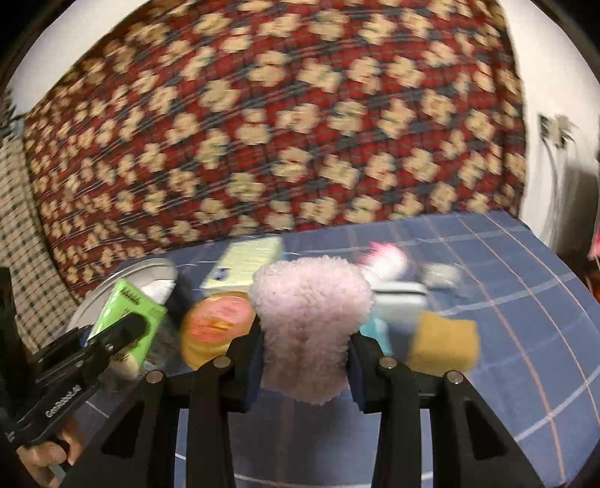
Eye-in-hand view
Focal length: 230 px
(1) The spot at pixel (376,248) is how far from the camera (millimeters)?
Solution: 315 mm
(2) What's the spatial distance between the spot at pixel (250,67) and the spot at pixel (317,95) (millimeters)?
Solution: 144 mm
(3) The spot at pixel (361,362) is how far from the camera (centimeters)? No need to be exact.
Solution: 8 cm
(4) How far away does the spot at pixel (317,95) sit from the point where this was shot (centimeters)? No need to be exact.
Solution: 36 cm
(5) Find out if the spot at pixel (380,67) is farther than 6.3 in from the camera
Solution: yep
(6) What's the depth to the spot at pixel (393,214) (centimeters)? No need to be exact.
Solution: 50 cm
